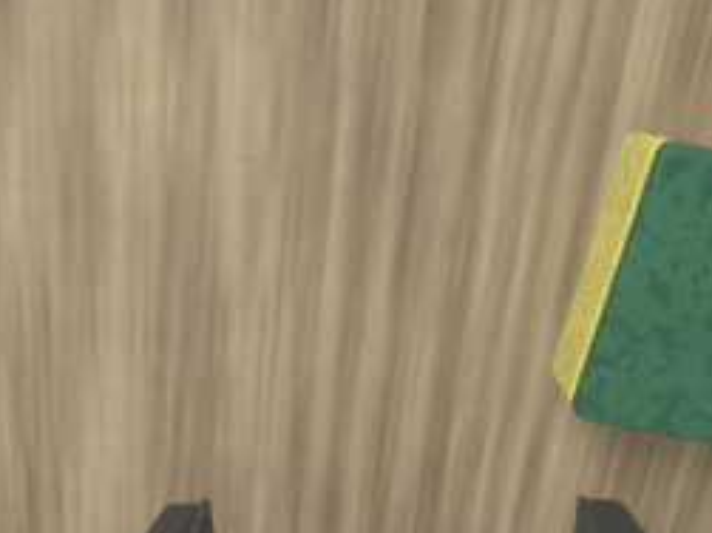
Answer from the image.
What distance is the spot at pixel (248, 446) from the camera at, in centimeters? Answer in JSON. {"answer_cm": 20.3}
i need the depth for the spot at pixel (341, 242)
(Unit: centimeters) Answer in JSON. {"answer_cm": 18.7}
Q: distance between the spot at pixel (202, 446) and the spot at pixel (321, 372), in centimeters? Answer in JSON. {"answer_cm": 4.1}
